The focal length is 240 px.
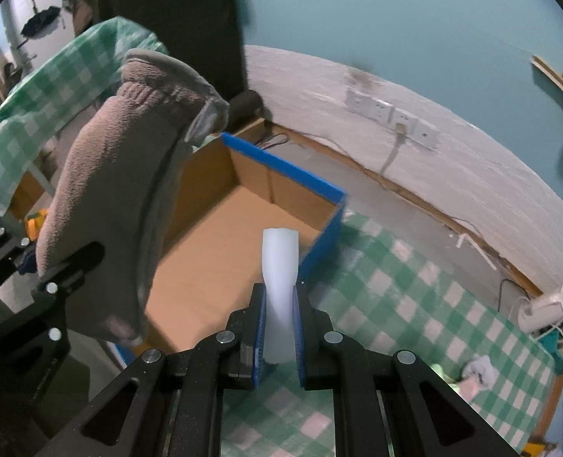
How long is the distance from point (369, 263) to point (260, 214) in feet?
0.623

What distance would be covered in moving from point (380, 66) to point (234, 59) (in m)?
0.602

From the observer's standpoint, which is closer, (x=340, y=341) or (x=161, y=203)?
(x=340, y=341)

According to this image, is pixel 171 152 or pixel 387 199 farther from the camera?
pixel 387 199

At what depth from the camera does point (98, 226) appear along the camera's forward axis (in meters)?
0.112

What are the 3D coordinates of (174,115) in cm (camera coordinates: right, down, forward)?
(-5.9, -6.3, 11.2)

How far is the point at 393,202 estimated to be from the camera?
856 mm

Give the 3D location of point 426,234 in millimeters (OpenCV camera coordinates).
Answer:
(539, 21, 778)

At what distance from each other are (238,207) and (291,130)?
29.84 inches

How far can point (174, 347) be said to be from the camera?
0.286 metres

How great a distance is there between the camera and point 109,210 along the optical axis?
11.4 centimetres

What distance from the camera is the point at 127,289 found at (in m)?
0.140

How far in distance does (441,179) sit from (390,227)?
10.38 inches

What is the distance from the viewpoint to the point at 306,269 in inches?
11.05

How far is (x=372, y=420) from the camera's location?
0.131 ft

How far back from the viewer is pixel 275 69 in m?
0.814

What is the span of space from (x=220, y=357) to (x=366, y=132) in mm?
884

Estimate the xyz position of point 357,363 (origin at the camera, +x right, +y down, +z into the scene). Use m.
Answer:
(0.023, 0.040, 0.061)

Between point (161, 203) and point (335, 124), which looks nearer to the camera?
point (161, 203)

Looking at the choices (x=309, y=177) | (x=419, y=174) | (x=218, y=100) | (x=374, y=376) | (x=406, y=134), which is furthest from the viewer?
(x=419, y=174)

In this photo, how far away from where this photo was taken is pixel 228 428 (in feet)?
0.695

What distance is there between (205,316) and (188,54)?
2.852 ft

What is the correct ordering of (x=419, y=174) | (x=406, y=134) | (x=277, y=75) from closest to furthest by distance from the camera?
(x=406, y=134)
(x=419, y=174)
(x=277, y=75)
